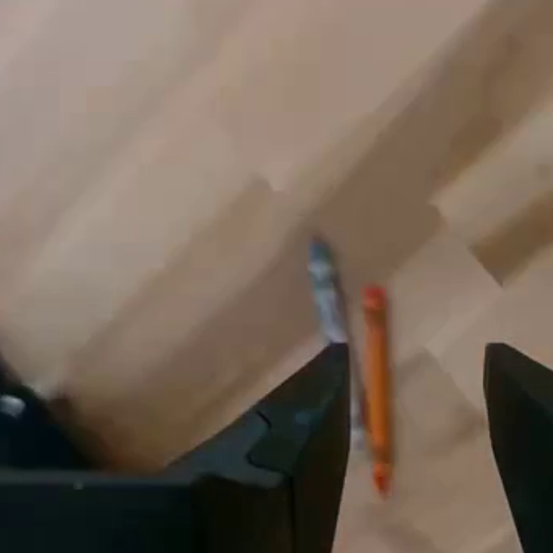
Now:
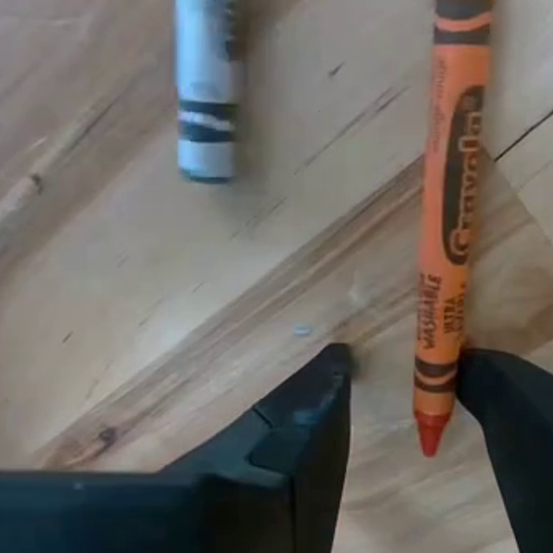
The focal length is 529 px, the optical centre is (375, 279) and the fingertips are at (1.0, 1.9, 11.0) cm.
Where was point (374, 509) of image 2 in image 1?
[392, 532]
